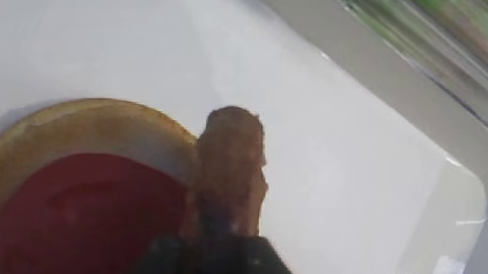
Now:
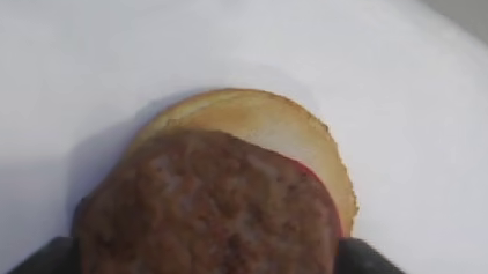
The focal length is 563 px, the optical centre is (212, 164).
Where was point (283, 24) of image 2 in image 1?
[159, 41]
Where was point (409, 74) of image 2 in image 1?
[286, 95]
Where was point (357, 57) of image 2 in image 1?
[235, 76]
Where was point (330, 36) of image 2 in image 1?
[207, 55]
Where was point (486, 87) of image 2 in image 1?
[358, 109]
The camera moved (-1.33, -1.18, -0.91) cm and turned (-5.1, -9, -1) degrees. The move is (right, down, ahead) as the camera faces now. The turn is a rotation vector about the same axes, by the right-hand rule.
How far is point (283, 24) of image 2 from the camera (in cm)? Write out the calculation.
Same point in image 1: (159, 41)
Lens distortion: small
With the camera's turn undone = (159, 41) rotated by (5.1, 9, 1) degrees = (250, -13)
Shift in y = -13 − 24 = -37 px
Pixels from centre = -13 − 164 = -177 px
Depth = (focal length × move down − pixels from centre × move ahead) / shift = (563 × (-1.18) − (-177) × (-0.91)) / (-37) = (-664.34 − 161.07) / (-37) = -825.41 / (-37) = 22.3 cm
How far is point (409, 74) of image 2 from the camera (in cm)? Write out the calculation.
Same point in image 1: (286, 95)
Lens distortion: small
With the camera's turn undone = (286, 95) rotated by (5.1, 9, 1) degrees = (382, 42)
Shift in y = 42 − 74 = -32 px
Pixels from centre = 42 − 164 = -122 px
Depth = (focal length × move down − pixels from centre × move ahead) / shift = (563 × (-1.18) − (-122) × (-0.91)) / (-32) = (-664.34 − 111.02) / (-32) = -775.36 / (-32) = 24.2 cm
